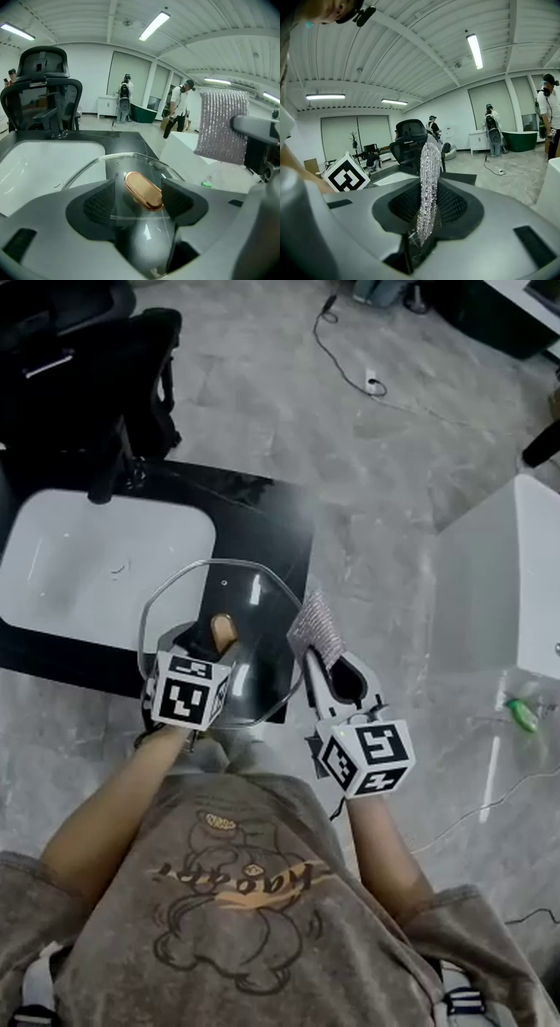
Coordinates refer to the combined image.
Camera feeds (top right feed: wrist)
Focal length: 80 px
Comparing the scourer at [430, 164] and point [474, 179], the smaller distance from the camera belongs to the scourer at [430, 164].
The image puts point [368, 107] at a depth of three hundred sixty-one centimetres.
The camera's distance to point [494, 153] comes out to one hundred eighty-five centimetres.
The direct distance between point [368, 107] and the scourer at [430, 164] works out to four hundred sixty-five centimetres.
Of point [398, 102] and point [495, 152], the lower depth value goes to point [495, 152].
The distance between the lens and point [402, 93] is two hundred ninety-five centimetres.
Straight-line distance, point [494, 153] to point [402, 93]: three hundred eighty-one centimetres.
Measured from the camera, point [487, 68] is one hundred sixty-five centimetres away.
